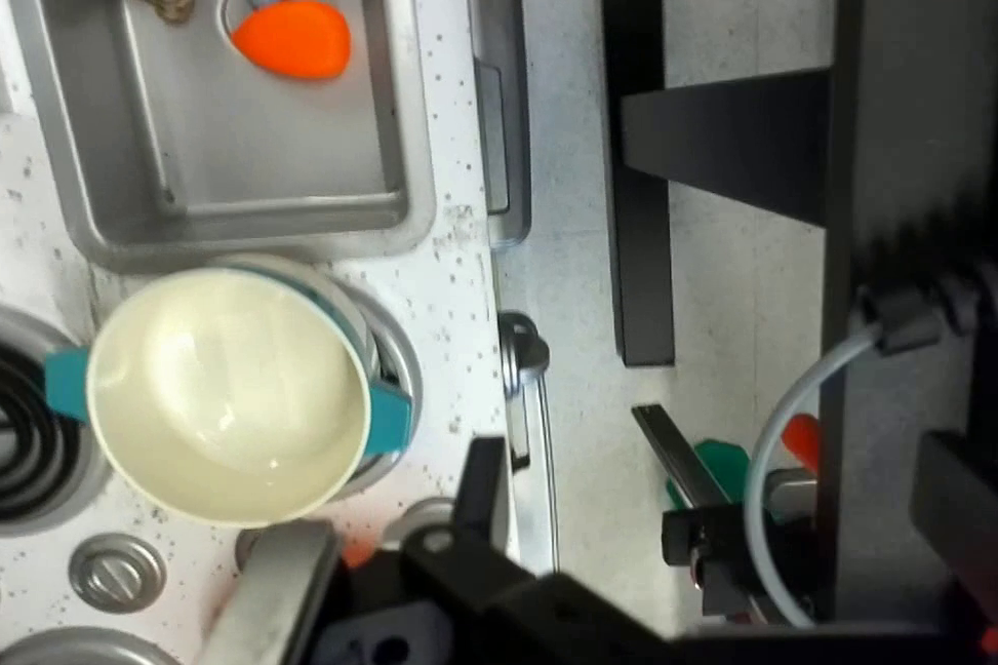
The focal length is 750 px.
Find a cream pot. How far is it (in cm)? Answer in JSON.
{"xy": [223, 400], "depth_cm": 37.7}
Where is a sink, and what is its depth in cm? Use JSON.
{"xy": [261, 153], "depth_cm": 44.7}
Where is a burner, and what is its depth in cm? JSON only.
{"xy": [399, 343], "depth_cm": 40.8}
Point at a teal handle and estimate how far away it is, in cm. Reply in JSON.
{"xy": [391, 419], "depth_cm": 38.2}
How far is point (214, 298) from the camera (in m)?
0.358
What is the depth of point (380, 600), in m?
0.100
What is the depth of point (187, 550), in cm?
44.0
